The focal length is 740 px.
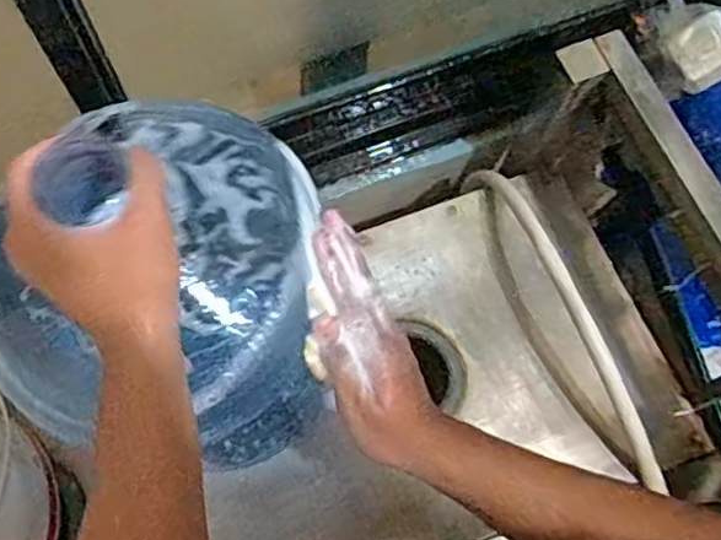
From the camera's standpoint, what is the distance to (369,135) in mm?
1002

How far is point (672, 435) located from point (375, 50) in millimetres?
580

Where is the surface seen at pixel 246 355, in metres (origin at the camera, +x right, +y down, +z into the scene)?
(-0.075, 0.055, 0.471)

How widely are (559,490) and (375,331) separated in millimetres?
158

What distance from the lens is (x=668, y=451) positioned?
2.700 feet

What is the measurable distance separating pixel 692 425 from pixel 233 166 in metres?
0.583

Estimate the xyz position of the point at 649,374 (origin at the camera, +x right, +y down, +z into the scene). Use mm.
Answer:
(309, 114, 846)

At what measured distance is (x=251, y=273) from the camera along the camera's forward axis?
1.553 ft

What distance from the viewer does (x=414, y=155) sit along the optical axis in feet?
3.279

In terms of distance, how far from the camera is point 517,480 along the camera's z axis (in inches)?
20.14

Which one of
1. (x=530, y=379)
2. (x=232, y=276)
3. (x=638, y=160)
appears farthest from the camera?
(x=530, y=379)

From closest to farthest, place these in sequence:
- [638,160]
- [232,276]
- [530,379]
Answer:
[232,276] < [638,160] < [530,379]

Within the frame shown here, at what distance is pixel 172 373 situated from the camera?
401 mm

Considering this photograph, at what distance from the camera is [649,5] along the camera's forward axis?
2.822ft

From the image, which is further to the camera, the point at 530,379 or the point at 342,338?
the point at 530,379

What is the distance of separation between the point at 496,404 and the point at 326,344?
386mm

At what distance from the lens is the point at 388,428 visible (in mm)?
500

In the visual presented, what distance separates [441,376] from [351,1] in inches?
19.64

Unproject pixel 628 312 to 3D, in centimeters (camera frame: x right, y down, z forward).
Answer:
(29.2, 4.7, 85.8)

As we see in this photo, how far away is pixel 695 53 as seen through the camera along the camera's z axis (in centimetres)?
79.3

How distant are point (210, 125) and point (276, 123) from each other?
496mm

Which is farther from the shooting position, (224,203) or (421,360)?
(421,360)

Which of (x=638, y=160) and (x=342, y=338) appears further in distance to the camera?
(x=638, y=160)
